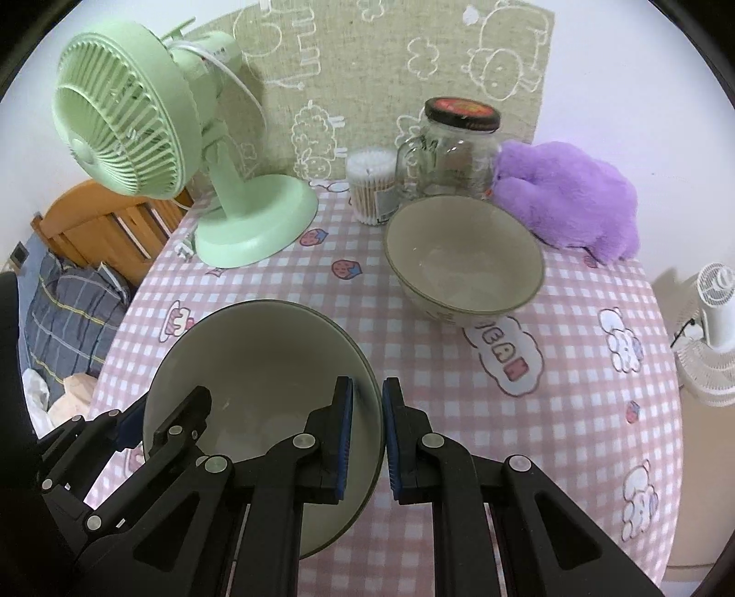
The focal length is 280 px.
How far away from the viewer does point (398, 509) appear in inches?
6.61

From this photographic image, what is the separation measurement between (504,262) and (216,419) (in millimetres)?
247

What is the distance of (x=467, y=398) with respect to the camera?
0.207 metres

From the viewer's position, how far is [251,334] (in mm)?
145

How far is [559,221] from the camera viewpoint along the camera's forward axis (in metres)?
0.251

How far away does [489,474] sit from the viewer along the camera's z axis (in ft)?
0.217

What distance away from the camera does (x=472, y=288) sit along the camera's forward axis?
228mm

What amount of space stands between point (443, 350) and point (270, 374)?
143 millimetres

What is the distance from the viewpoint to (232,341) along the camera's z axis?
0.144m

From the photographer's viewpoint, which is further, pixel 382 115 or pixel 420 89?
pixel 382 115

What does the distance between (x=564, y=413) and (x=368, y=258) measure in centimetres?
24.3

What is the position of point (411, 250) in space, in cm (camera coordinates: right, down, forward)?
(3.8, -5.3, 22.6)

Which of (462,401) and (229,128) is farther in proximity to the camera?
(229,128)

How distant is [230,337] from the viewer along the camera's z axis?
14.3cm

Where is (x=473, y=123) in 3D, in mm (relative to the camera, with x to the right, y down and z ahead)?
(91, -162, 187)

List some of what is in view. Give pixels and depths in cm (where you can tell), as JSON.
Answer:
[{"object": "cotton swab tub", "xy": [372, 183], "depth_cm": 26.7}, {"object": "wide beige bowl", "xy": [261, 362], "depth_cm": 15.1}, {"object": "lidded glass jar", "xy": [454, 147]}, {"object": "purple plush toy", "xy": [570, 197], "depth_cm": 23.6}, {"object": "green desk fan", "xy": [152, 137], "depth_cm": 12.5}]

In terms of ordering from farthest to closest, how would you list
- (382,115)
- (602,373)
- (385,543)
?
(382,115)
(602,373)
(385,543)

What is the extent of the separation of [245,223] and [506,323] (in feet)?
1.008
